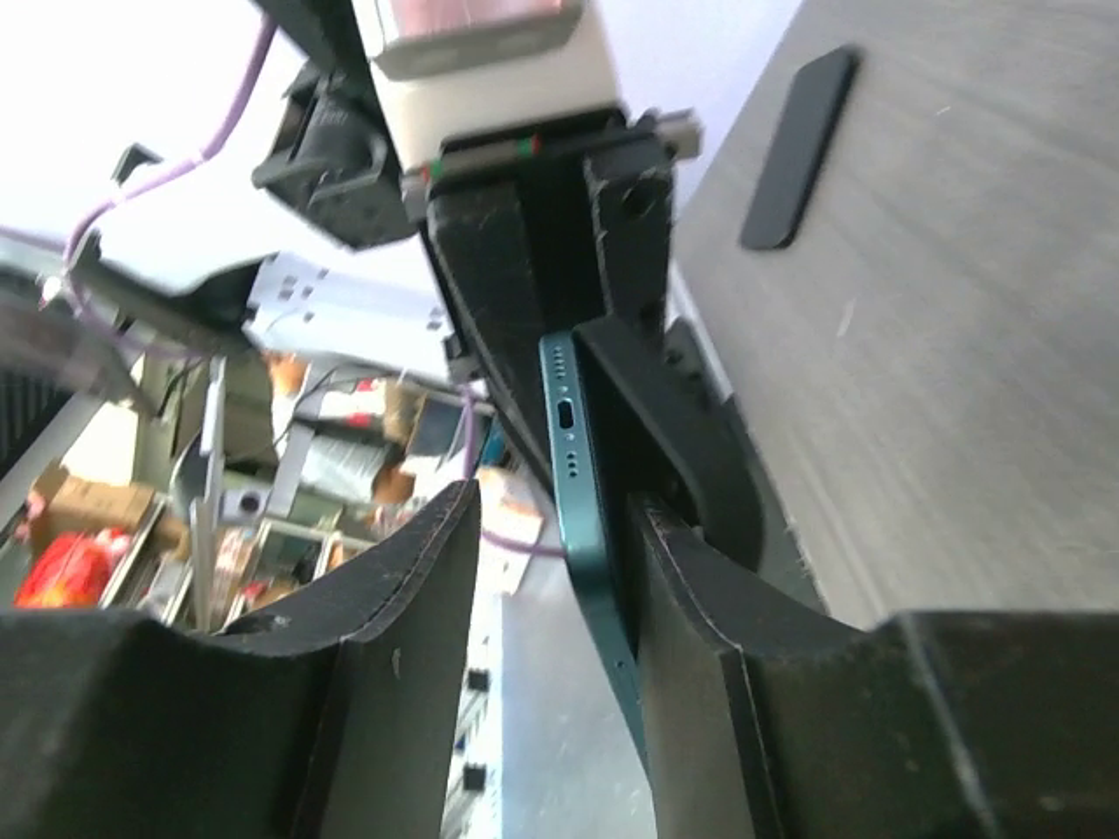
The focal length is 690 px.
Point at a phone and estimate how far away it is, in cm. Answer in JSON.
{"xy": [822, 83], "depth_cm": 49.4}
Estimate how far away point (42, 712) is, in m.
0.031
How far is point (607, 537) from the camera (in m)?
0.122
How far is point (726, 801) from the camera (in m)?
0.067
